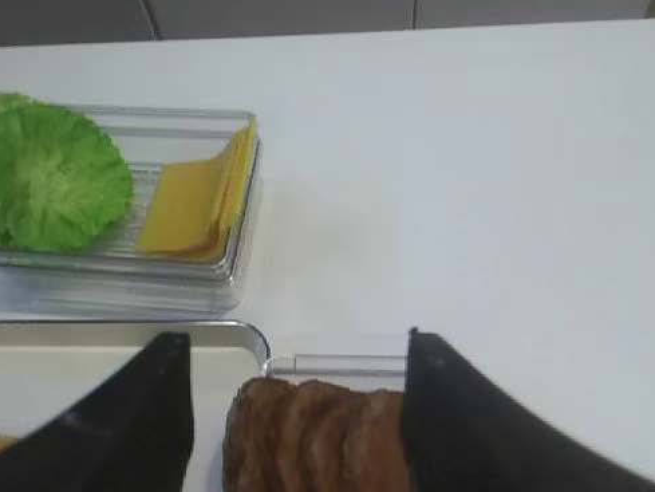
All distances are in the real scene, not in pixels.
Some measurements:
What's the spatial distance between pixel x=158, y=152 and pixel x=511, y=10?
71.0 cm or so.
Depth reading at pixel x=571, y=18?
Approximately 107.6 cm.
what is distance of pixel x=511, y=10 to the camera
104.6 cm from the camera.
How far off is pixel x=158, y=152 from whoever took this picture?
56.2 cm.
Which one is farther, camera-wise: pixel x=494, y=216 or pixel x=60, y=473?
Pixel x=494, y=216, by depth.
Tell me the distance from the viewpoint to pixel x=139, y=221.
Close to 51.7 cm.
Guess how far pixel x=323, y=26 is from the lens.
The camera is 102.5 cm from pixel x=323, y=26.
